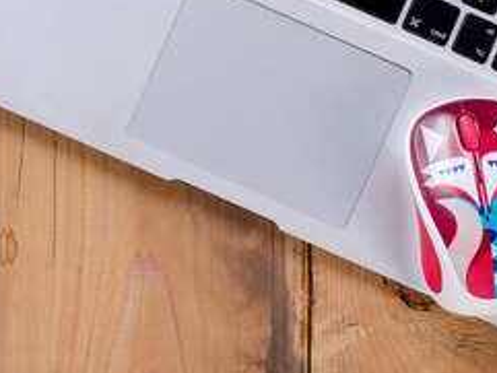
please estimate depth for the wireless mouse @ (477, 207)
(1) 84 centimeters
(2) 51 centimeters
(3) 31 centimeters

(1) 84 centimeters

